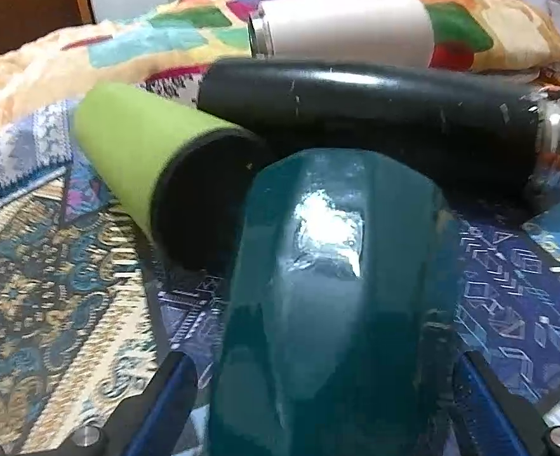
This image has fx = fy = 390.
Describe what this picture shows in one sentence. A shiny dark teal faceted object sits close to the camera between two dark gripper fingers, with a lime green cup, a black cylindrical container and a white cylindrical object behind it on colourful patterned cloth.
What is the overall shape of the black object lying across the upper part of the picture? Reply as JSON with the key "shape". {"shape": "cylinder"}
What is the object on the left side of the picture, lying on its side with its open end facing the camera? It is a lime green cup with a dark inside.
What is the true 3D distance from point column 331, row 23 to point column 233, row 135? 0.155 meters
